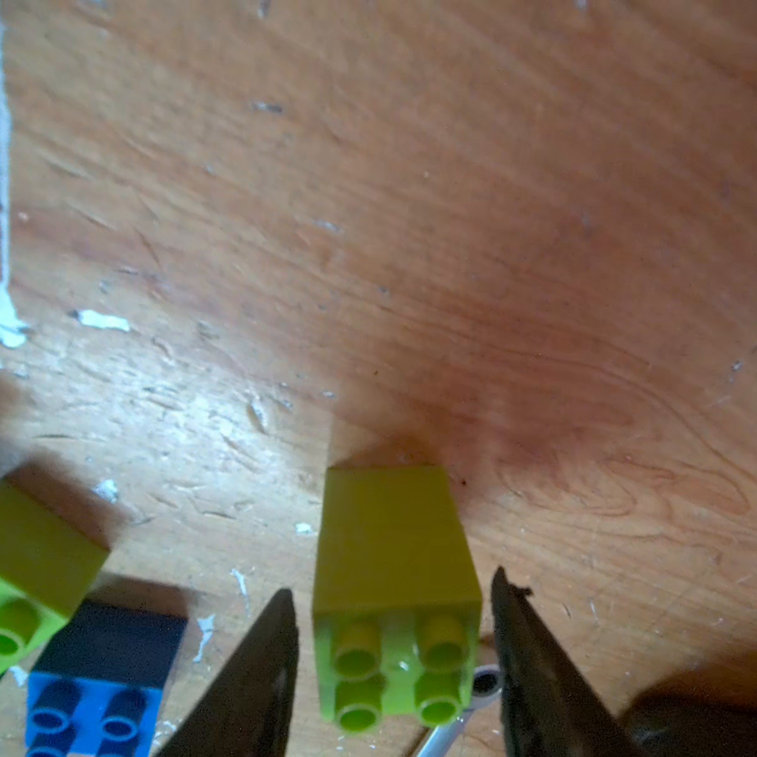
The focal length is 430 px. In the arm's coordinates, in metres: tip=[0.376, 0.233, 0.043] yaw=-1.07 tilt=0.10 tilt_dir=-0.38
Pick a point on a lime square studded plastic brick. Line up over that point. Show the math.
Lime square studded plastic brick: at (397, 576)
Where the gripper would land: (400, 613)
Gap right in the image ≈ -0.002 m
Gap up in the image ≈ 0.016 m
Image right, in the arm's axes = (cos(yaw), sin(yaw)) = (cos(-1.07), sin(-1.07)) = (0.480, -0.877)
Image up, in the arm's axes = (-sin(yaw), cos(yaw)) = (0.877, 0.480)
Move = gap right * image right + gap up * image up = -0.002 * (0.480, -0.877) + 0.016 * (0.877, 0.480) = (0.013, 0.009) m
New position = tip + move = (0.376, 0.233) + (0.013, 0.009) = (0.389, 0.242) m
Distance to move = sqrt(0.013^2 + 0.009^2) = 0.016 m
Lined up before moving (within 0.02 m)? 0.016 < 0.02, so yes
